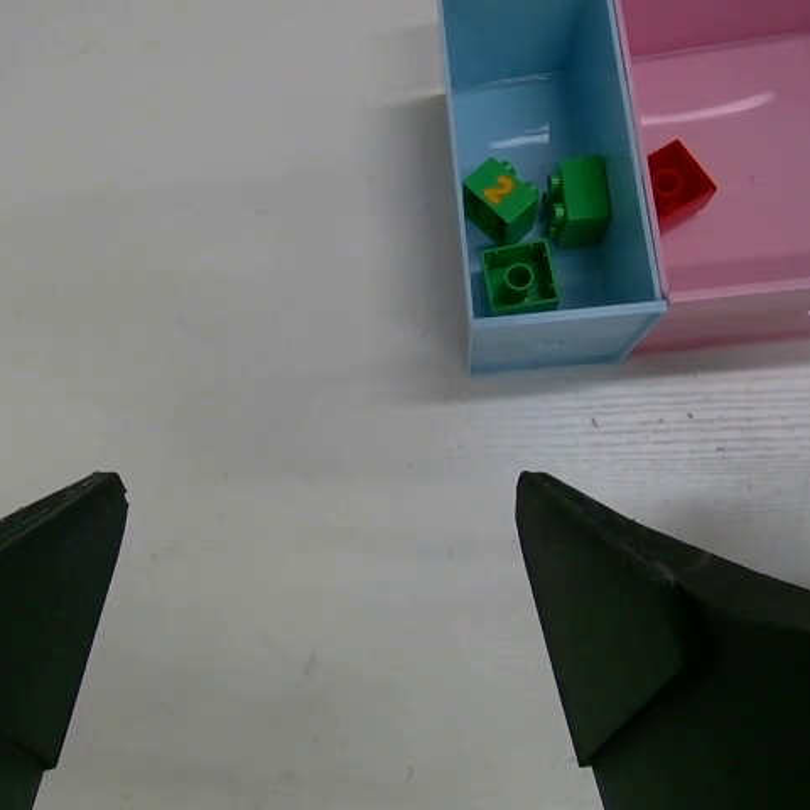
Would the wide pink bin at x=761, y=83 appear on the right or left if this photo were shown mirrored?
left
Suppose a robot drags the wide pink bin at x=761, y=83 a little to the left. Relative to the image, is that toward the centre or away from the centre?
toward the centre
